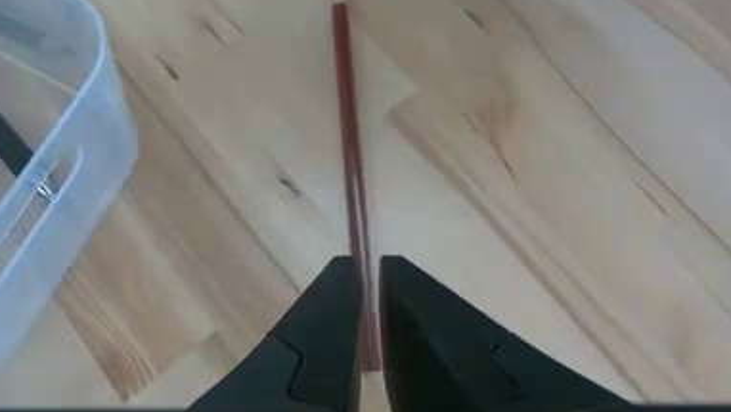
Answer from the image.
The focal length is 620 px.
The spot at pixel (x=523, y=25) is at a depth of 29 centimetres.
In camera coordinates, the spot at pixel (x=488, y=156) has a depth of 27 centimetres.
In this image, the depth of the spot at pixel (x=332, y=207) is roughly 26 centimetres.
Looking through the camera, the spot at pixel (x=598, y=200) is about 27 centimetres away.
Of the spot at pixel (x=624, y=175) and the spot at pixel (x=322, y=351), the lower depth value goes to the spot at pixel (x=322, y=351).
